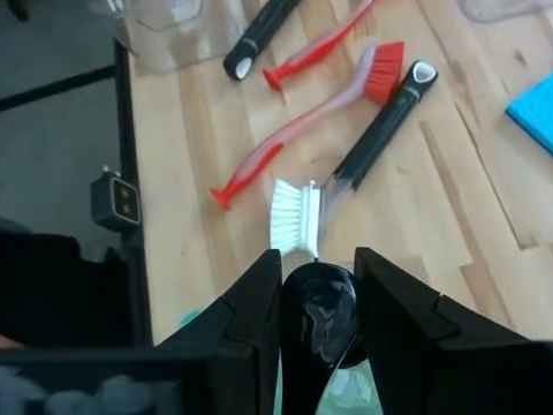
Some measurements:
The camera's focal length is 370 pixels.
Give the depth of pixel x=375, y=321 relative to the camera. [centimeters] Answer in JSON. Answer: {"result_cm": 8.5}
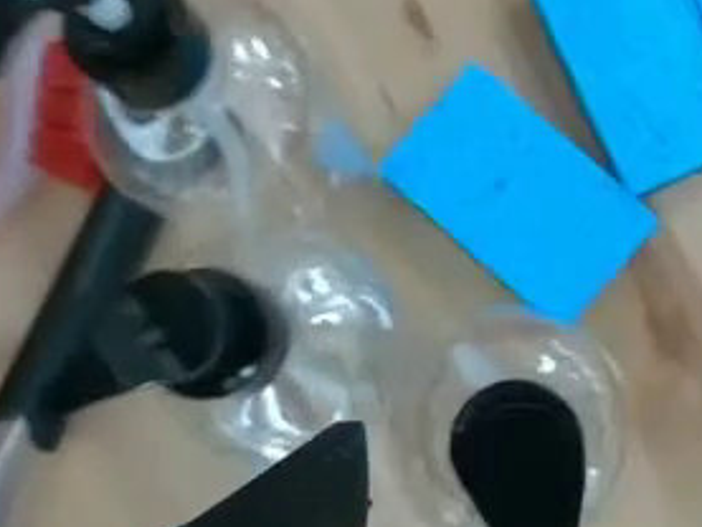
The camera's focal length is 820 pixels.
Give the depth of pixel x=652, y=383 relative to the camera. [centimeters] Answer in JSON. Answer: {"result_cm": 33.2}
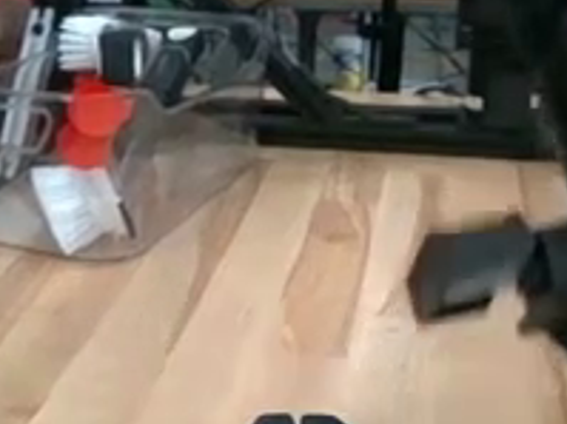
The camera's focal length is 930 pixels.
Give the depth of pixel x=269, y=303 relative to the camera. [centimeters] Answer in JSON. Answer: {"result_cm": 51.1}
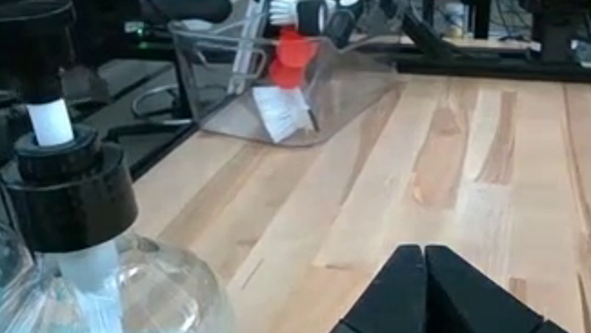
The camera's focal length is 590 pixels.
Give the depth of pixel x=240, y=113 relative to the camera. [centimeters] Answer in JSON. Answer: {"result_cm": 60.7}
